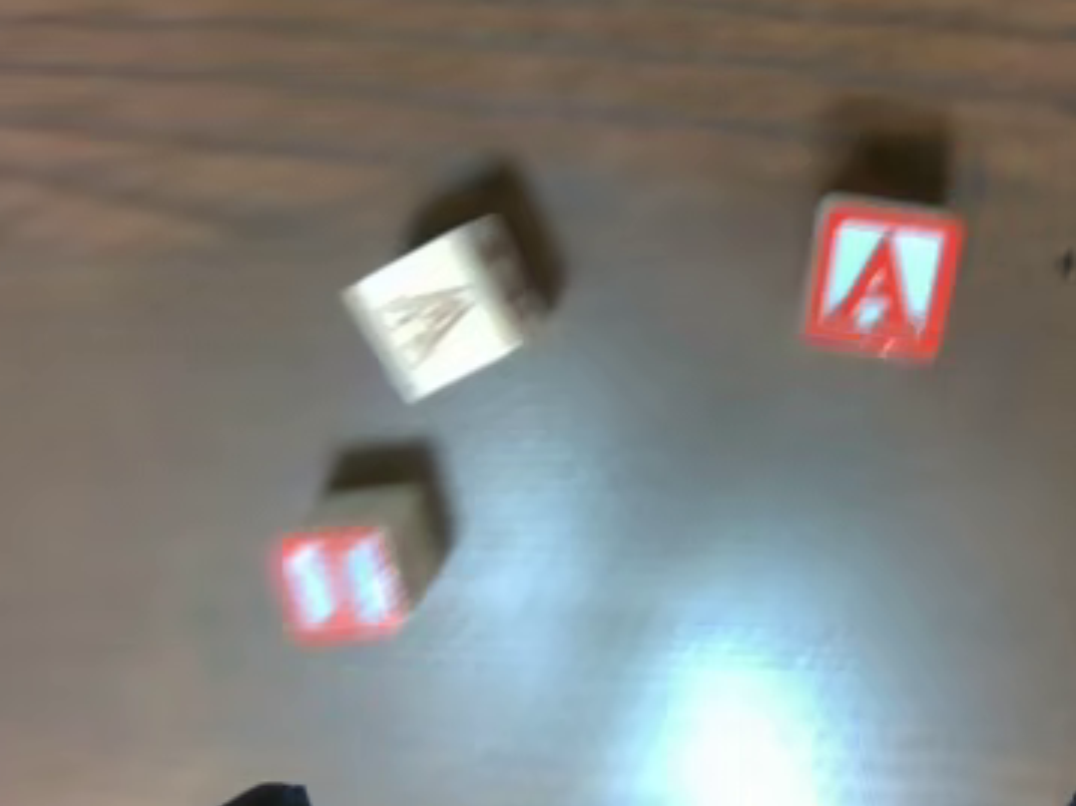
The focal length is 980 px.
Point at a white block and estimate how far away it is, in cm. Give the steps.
Location: (443, 308)
Edge pixels: (372, 346), (523, 271)
Size in the image = √((523 - 372)² + (346 - 271)²) = 169 px
Actual size ≈ 4.0 cm
Depth = focal length × actual size / size in the image = 980 × 4.0 / 169 = 23.2 cm
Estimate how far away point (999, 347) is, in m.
0.244
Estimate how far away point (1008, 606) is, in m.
0.269
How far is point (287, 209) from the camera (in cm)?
25.0
